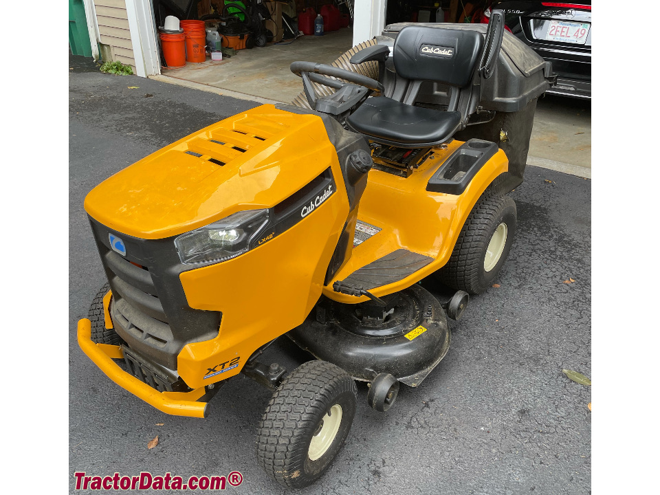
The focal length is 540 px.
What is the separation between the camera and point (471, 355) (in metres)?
2.53

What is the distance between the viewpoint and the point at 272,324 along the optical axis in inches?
72.7

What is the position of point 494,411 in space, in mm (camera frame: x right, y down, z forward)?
(680, 677, 2230)

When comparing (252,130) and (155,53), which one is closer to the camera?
(252,130)

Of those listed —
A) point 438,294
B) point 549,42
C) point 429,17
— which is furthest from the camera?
point 429,17

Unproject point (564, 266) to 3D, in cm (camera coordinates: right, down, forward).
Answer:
(138, 11, 318)

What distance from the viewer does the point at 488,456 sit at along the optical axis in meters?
2.04

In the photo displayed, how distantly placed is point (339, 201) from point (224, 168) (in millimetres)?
460

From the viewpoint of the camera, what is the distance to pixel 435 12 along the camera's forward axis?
8.43m

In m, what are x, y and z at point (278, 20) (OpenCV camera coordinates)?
(-0.86, -3.74, 8.93)

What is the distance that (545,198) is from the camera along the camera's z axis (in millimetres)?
3961

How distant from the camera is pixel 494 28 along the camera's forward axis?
253cm

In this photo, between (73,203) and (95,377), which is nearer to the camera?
(95,377)

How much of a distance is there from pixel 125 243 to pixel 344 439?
3.48 ft

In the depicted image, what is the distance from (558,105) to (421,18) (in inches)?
140

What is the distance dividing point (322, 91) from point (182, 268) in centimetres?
221

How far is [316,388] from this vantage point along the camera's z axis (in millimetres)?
1803

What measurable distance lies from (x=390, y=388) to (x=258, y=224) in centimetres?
83

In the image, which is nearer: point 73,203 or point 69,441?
point 69,441

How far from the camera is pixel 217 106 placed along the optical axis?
19.3ft

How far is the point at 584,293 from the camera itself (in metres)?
2.95

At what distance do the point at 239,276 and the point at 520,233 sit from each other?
241 centimetres

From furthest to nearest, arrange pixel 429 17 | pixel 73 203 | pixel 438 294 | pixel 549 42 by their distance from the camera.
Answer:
1. pixel 429 17
2. pixel 549 42
3. pixel 73 203
4. pixel 438 294
